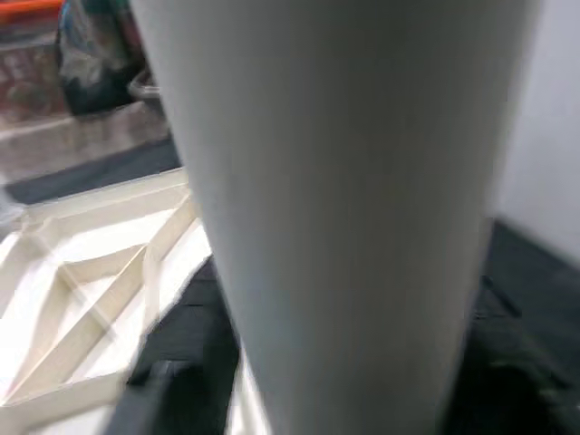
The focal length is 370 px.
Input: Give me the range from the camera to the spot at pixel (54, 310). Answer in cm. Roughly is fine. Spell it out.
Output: thirty-six centimetres
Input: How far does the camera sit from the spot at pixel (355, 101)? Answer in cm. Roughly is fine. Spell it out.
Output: four centimetres
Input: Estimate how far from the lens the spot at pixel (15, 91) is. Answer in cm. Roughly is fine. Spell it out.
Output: eighty-five centimetres
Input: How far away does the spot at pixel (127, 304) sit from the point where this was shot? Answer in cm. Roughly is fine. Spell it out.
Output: thirty-six centimetres
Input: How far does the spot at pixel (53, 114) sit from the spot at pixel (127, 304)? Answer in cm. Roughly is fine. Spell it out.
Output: seventy-six centimetres
